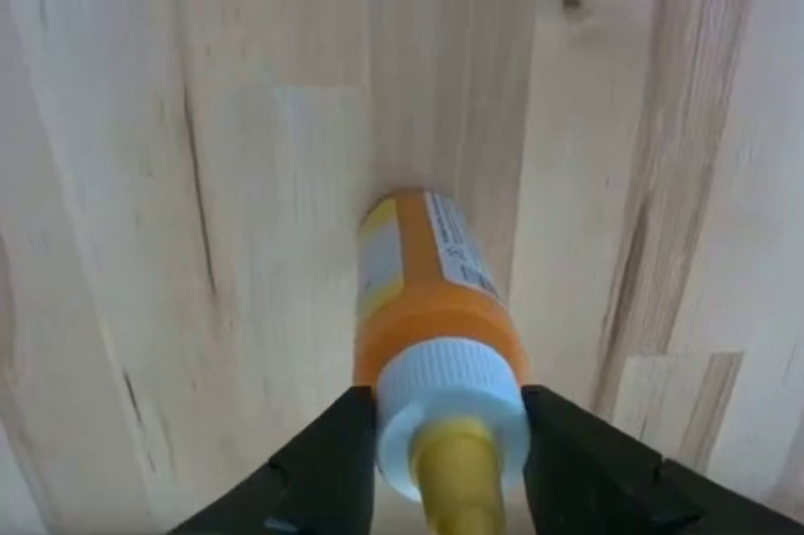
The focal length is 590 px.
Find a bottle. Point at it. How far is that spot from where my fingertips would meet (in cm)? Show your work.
Where the fingertips would meet: pixel (461, 419), depth ~ 10.9 cm
Bottle: pixel (439, 356), depth ~ 9.8 cm
Ahead = object depth - fingertip depth = 9.8 - 10.9 = -1.1 cm
Right of the fingertips ~ -0.5 cm
Down from the fingertips ~ -1.2 cm
Total distance = sqrt(ahead**2 + right**2 + down**2) = sqrt((-1.1)**2 + (-0.5)**2 + (-1.2)**2) = 1.7 cm
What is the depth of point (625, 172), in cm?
17.2
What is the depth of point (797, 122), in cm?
16.8
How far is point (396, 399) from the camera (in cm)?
9.4
